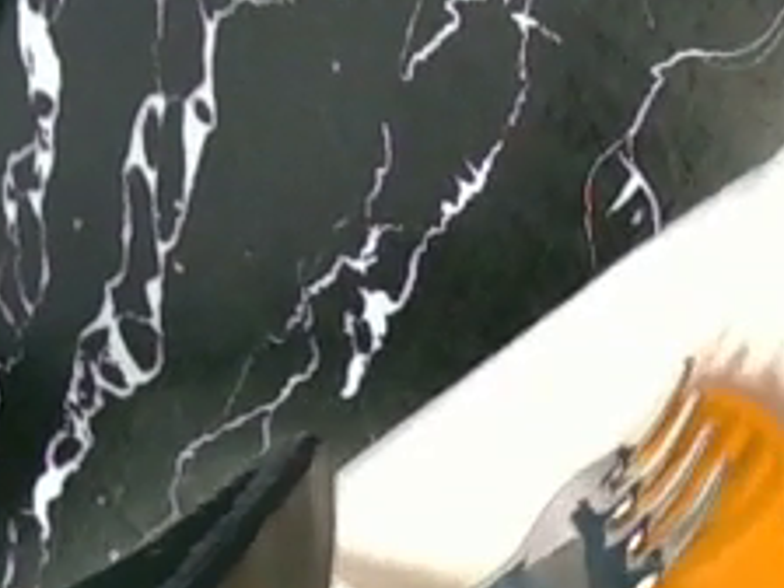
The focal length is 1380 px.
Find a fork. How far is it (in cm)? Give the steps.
Pixel: (610, 533)
Edge pixels: (559, 490), (653, 584)
Apparent size = √((653 − 559)² + (584 − 490)²) = 133 px
Physical size ≈ 2.1 cm
Distance from the camera = focal length × physical size ÷ apparent size = 1380 × 2.1 ÷ 133 = 21.8 cm
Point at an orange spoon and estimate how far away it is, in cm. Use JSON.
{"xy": [736, 586], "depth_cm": 20.2}
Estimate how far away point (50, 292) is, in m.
0.352
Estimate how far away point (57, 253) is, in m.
0.348
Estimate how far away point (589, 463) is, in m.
0.214
